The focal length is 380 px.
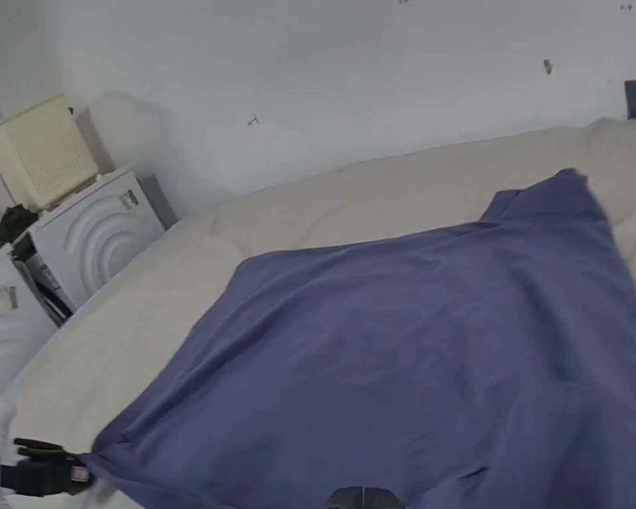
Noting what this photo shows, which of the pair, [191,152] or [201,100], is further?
[191,152]

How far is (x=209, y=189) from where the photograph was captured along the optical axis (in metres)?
1.614

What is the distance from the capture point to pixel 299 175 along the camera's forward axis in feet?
4.591

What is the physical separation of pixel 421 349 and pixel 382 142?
3.226 ft

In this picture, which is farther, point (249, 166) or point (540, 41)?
point (249, 166)

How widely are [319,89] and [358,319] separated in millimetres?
999

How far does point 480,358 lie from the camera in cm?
29.2

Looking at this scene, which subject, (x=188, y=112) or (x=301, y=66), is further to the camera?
(x=188, y=112)

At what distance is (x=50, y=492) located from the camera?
0.288m

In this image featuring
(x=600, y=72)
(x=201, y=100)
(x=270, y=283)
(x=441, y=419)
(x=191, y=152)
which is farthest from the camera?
(x=191, y=152)

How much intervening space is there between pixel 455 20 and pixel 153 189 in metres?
1.491

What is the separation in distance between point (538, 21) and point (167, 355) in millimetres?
1190

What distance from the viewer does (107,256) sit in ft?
4.547

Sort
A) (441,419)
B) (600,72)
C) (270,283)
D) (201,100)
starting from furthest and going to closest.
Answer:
(201,100) > (600,72) > (270,283) > (441,419)

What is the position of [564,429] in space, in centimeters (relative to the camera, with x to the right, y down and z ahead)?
(17.1, 11.6, 20.3)

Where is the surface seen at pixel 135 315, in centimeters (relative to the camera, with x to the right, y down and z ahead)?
(-40.8, 12.0, 77.3)

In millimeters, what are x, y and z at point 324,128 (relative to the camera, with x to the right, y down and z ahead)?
(17, -434, 1260)

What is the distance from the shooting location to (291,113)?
128.1 centimetres

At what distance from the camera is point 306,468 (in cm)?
28.0

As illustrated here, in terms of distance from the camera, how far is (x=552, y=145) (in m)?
0.752

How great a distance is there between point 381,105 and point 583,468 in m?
1.145

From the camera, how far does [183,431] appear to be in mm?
381

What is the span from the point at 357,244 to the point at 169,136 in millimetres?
1306
